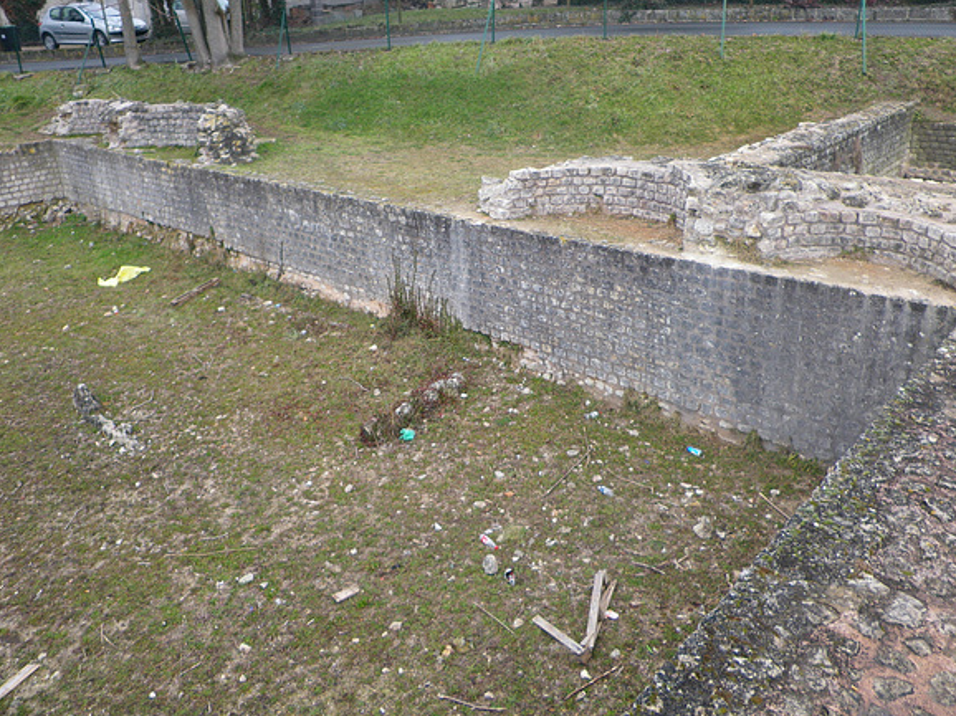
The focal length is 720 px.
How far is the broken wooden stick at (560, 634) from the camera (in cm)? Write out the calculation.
Endpoints: (533, 618), (583, 653)
True span ~ 40.2 cm
Span in the image = sqrt((583 - 533)**2 + (653 - 618)**2) = 61 px
Distance = focal length * true span / span in the image = 720 * 40.2 / 61 = 474.5 cm
